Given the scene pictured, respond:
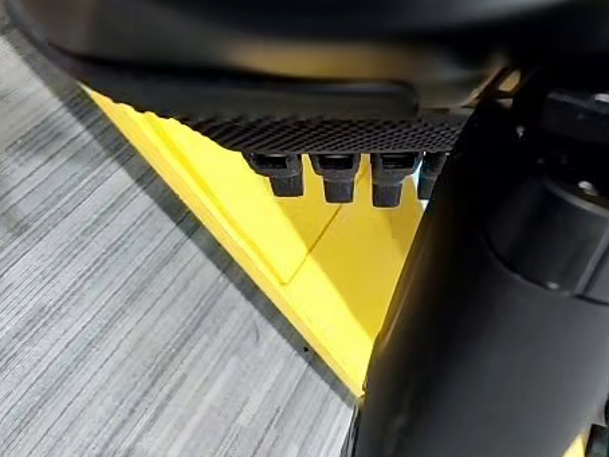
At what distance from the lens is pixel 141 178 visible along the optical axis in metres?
0.70

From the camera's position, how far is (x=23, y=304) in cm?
60.4

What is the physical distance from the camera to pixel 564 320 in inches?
2.17

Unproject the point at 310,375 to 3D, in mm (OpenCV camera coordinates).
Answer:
(16, 384, 1052)

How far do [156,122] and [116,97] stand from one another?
46.5 centimetres

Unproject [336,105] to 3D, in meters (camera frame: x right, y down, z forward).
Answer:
(0.005, -0.019, 0.064)

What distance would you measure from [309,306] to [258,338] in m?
0.24

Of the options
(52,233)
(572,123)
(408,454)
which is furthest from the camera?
(52,233)

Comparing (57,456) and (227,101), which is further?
(57,456)

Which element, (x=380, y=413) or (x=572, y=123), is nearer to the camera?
(x=572, y=123)

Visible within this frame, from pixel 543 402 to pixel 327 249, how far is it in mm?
678

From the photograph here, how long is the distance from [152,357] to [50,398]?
0.475ft

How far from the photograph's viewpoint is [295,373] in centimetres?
100.8

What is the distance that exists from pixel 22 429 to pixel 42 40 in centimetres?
71.7

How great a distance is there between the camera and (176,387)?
30.37 inches

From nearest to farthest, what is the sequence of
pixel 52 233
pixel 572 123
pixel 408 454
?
pixel 572 123, pixel 408 454, pixel 52 233

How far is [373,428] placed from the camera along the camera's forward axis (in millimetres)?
88

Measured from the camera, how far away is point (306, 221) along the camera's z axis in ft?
2.27

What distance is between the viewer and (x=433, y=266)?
0.07m

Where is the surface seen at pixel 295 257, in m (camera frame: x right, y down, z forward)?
(-0.014, 0.052, 0.684)

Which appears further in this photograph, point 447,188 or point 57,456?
point 57,456

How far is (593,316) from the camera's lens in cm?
5.4

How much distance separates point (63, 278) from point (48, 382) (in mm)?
148
